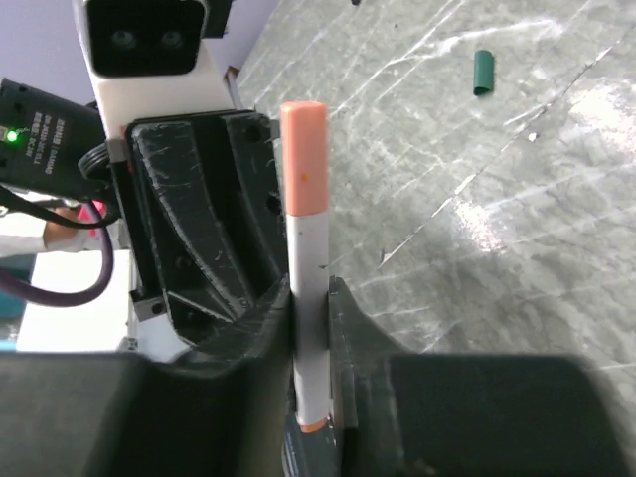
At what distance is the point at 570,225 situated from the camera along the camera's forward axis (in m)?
0.22

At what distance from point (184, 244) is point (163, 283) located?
1.07 inches

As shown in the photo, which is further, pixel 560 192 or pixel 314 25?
pixel 314 25

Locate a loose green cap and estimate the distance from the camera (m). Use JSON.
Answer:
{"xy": [482, 73], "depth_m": 0.275}

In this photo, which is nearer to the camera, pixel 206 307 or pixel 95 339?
pixel 206 307

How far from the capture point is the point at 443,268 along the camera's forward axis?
0.28 meters

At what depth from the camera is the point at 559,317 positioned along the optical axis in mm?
212

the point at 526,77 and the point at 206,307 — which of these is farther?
the point at 526,77

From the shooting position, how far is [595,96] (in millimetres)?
221

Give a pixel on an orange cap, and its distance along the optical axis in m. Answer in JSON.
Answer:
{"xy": [303, 160], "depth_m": 0.106}

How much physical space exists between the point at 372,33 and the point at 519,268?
0.29 metres

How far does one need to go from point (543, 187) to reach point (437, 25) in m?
0.18

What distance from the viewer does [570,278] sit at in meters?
0.21

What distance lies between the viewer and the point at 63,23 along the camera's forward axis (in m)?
0.58

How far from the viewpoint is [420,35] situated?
0.34 metres

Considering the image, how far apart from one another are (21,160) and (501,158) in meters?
0.28

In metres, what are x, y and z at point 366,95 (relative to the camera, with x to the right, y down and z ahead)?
(0.040, -0.139, 0.387)

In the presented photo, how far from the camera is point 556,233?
0.731ft

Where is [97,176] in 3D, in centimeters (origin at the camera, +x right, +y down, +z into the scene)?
(-12.6, -3.3, 21.5)
